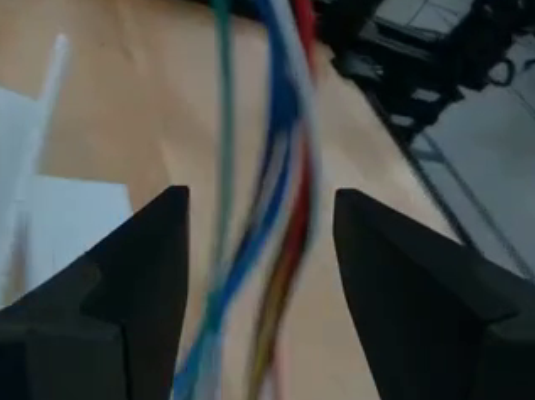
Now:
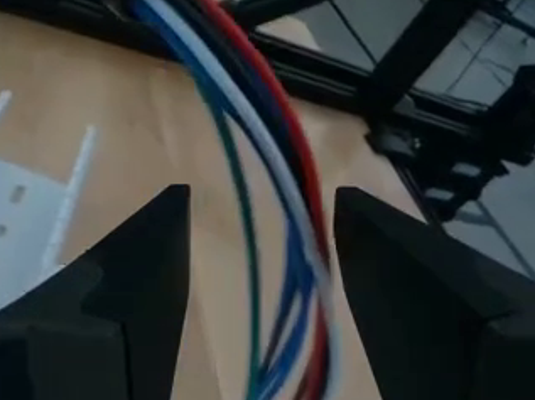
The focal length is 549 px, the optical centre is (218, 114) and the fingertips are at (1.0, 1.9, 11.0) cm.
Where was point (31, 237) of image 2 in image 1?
[4, 152]
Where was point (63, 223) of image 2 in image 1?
[38, 140]
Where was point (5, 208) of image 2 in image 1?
out of view
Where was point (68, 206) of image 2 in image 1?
[42, 123]
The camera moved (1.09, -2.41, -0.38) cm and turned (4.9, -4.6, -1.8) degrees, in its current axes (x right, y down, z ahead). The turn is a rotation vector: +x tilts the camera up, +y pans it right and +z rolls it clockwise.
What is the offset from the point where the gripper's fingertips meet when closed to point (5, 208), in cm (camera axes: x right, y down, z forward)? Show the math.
In image 1: out of view, so can't triangulate
Estimated depth ≈ 27.4 cm
Right of the camera = (x − centre x) × depth / focal length = (5 − 218) × 27.4 / 549 = -10.6 cm
Down from the camera = (y − centre y) × depth / focal length = (208 − 114) × 27.4 / 549 = 4.7 cm
From the fingertips = (right, down, depth) − fingertips = (-10.6, 4.7, 27.4) − (1.0, 1.9, 11.0) = (-11.6, 2.8, 16.4) cm
Between the fingers? no
